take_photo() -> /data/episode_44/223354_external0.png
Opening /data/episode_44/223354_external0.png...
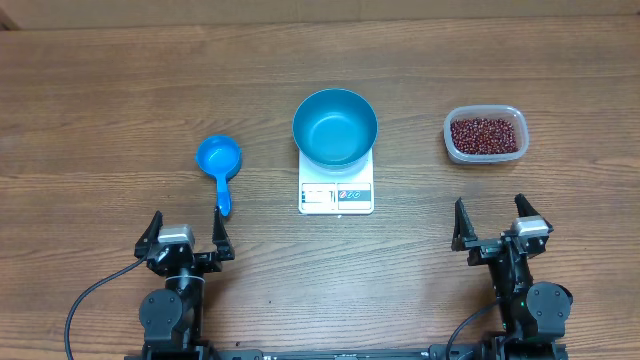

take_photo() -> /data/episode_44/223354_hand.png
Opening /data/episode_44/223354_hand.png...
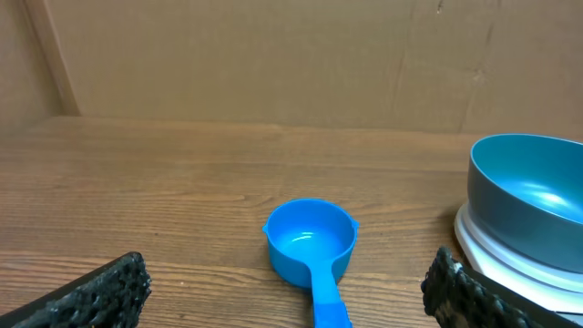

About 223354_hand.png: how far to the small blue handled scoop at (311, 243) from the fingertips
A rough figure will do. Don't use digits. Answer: two hundred twenty-nine millimetres
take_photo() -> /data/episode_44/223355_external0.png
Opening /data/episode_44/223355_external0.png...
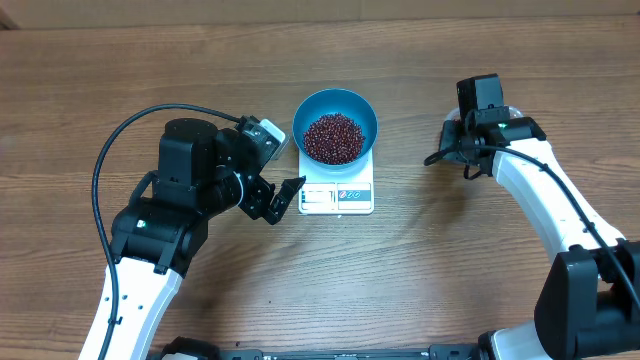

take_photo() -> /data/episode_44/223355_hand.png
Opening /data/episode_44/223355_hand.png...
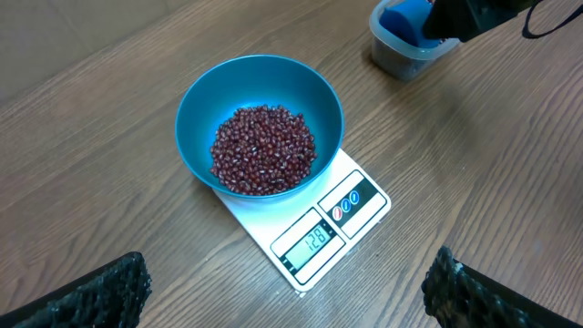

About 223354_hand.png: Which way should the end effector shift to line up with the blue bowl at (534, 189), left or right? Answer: right
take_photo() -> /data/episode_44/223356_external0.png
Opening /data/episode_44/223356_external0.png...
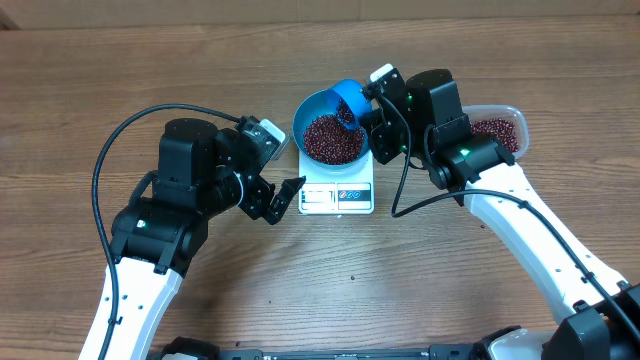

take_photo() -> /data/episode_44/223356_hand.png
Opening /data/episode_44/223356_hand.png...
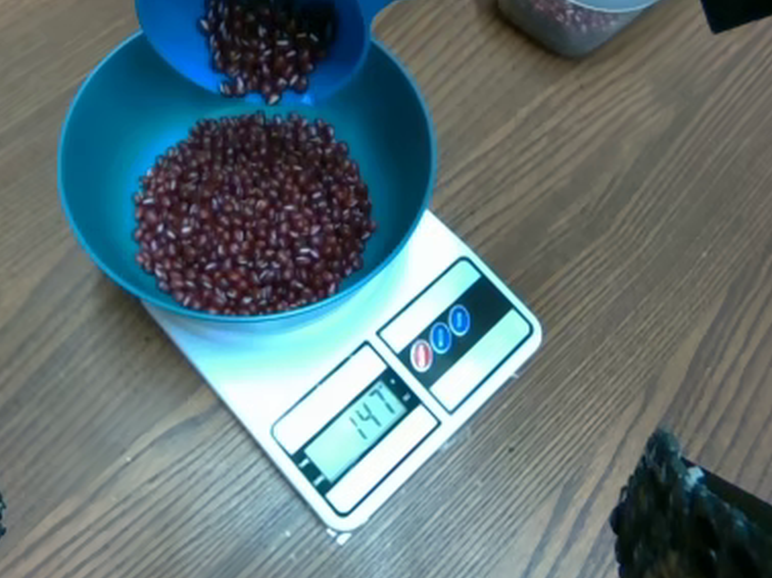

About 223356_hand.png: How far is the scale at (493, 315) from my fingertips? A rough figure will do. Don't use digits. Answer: two hundred seventy-three millimetres
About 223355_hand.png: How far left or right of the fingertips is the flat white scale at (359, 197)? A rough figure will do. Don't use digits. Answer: right: seventy-eight millimetres
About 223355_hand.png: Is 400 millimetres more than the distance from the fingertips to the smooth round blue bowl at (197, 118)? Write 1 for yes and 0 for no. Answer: 1
